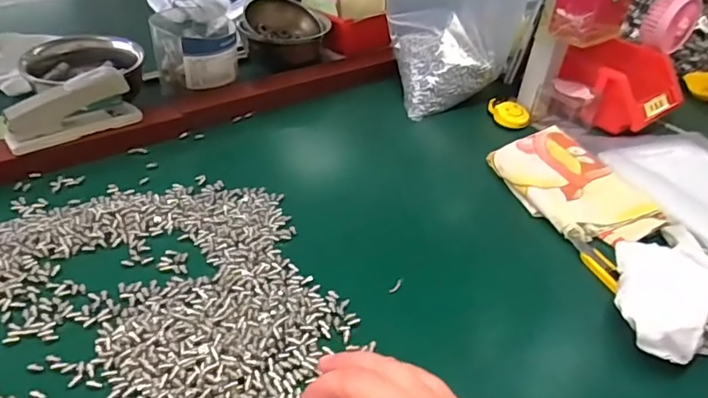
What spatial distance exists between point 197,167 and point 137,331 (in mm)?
234

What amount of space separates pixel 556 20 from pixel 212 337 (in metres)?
0.485

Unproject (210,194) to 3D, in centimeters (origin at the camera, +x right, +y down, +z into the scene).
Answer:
(-13.9, -0.4, 50.7)

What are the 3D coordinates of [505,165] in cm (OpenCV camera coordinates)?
(16.2, -3.6, 55.7)

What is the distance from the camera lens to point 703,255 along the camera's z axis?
0.446m

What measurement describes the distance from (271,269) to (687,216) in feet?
1.322

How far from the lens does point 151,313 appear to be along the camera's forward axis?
1.268ft

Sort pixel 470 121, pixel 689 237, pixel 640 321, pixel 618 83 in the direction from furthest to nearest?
pixel 470 121
pixel 618 83
pixel 689 237
pixel 640 321

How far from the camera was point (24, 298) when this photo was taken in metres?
0.392

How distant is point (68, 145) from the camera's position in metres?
0.530

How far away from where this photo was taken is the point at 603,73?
62.6 cm

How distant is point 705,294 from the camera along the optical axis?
377 millimetres

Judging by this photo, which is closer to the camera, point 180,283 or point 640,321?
point 640,321

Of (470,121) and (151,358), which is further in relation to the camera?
(470,121)

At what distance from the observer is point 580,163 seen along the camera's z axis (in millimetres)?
550

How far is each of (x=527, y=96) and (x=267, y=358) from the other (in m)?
0.475

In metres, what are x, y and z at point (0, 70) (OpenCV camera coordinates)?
(-0.438, -0.160, 0.646)

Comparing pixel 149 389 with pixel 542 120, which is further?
pixel 542 120

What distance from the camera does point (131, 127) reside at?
554mm

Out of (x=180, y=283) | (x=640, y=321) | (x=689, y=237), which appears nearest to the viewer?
(x=640, y=321)

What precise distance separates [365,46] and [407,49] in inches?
2.58

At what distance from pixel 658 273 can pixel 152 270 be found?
39.7 centimetres

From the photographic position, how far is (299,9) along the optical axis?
75.0cm
